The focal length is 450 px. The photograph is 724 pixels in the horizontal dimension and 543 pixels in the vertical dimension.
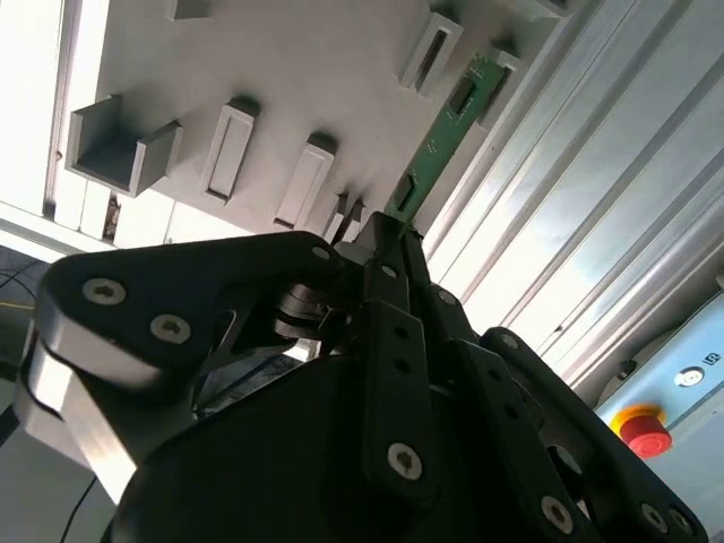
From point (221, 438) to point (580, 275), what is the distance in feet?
0.959

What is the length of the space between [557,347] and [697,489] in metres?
0.177

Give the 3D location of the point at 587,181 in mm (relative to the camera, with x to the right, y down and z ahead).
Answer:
(136, -52, 267)

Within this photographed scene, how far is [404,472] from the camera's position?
2.50 inches

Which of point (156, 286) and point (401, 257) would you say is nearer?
point (156, 286)

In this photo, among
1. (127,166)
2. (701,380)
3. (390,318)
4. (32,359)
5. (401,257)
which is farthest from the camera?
(701,380)

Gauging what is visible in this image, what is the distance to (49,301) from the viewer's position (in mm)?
69

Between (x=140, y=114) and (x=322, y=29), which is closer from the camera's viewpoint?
(x=322, y=29)

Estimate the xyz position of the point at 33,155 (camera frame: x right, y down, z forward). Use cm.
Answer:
(-20.4, -7.0, 27.6)

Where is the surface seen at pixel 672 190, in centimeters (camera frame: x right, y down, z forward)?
(18.8, -4.7, 26.7)

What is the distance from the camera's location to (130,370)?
0.069m

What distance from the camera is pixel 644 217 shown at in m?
0.277

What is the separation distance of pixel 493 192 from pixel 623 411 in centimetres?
18.1

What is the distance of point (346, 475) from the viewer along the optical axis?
6.7 cm

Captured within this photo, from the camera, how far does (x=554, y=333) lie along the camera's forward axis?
0.331m

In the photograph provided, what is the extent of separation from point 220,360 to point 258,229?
0.641 feet

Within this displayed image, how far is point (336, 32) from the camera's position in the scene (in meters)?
0.226

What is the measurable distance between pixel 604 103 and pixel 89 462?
27.6cm

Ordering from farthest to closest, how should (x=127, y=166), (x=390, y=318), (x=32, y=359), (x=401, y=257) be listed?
(x=127, y=166)
(x=401, y=257)
(x=390, y=318)
(x=32, y=359)

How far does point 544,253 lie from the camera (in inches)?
11.60

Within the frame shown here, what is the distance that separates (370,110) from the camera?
0.245m

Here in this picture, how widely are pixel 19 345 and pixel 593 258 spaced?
1.743 m

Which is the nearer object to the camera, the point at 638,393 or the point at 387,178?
the point at 387,178
